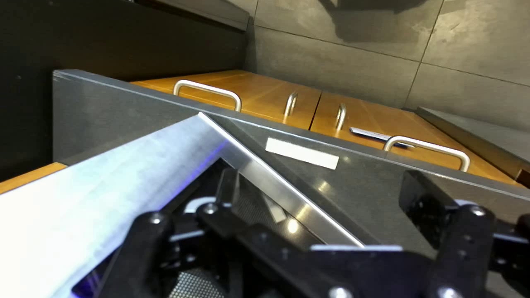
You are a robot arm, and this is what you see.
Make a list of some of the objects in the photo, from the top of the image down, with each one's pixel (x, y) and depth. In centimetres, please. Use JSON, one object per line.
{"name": "wooden cabinet", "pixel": [263, 97], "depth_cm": 68.1}
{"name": "wooden cabinet", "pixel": [360, 114], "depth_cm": 72.5}

